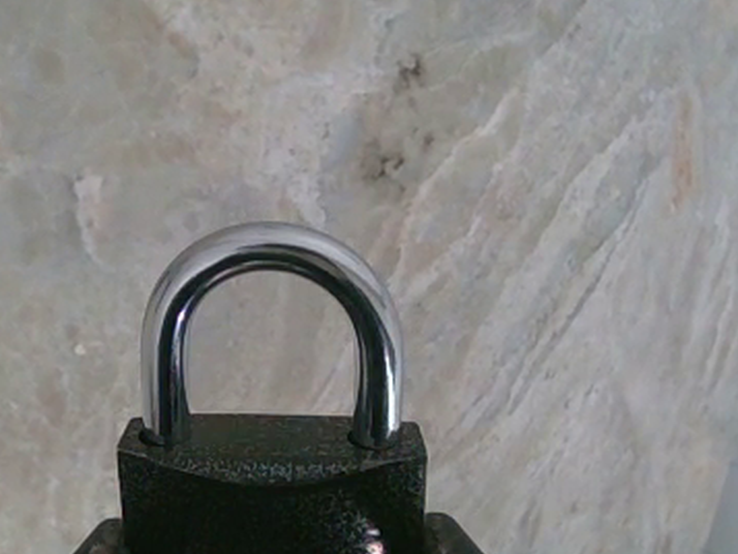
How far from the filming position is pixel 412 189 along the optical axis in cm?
29.2

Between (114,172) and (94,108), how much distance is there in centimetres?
1.8

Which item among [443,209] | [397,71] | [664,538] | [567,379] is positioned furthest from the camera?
[664,538]

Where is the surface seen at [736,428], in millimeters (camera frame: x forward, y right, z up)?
(562, 238, -99)

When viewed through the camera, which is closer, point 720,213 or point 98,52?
point 98,52

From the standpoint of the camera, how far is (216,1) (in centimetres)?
22.0

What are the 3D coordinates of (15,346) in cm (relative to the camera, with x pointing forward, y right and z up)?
(19.9, -9.1, -1.8)

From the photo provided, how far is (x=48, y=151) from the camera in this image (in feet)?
0.64

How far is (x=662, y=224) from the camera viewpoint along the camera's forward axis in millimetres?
426

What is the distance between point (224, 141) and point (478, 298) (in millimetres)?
140

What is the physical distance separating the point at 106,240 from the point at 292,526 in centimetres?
15.1

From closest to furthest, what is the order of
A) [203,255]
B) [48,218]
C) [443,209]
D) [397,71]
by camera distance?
[203,255]
[48,218]
[397,71]
[443,209]

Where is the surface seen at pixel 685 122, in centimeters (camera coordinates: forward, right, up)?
(41.9, 15.3, 7.5)

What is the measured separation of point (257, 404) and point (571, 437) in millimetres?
204

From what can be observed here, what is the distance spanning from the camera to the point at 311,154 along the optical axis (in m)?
0.26

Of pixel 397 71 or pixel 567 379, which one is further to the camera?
pixel 567 379

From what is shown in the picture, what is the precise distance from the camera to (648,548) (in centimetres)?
50.5

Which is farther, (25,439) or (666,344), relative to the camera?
(666,344)

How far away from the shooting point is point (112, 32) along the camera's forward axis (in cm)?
20.1

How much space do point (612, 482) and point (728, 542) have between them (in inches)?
9.63

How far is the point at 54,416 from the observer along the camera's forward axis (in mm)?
212

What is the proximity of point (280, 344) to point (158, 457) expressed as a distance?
18.5cm

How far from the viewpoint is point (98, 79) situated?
0.658ft
